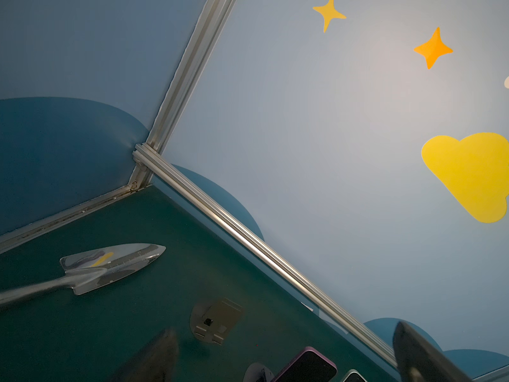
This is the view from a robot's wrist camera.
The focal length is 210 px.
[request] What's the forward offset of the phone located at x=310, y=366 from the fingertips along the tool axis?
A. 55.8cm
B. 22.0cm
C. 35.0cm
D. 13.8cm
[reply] D
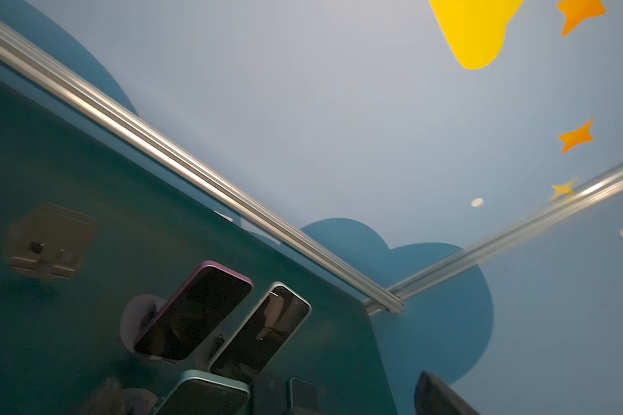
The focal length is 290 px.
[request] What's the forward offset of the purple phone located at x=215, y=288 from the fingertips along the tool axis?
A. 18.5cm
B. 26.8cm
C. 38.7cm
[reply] A
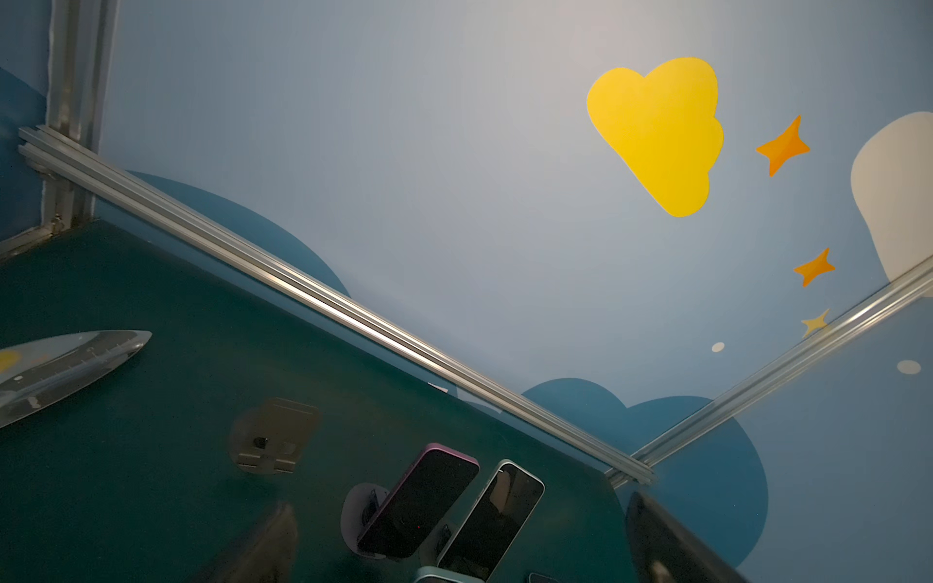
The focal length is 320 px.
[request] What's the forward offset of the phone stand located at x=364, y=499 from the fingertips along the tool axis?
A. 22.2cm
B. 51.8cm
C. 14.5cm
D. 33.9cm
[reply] A
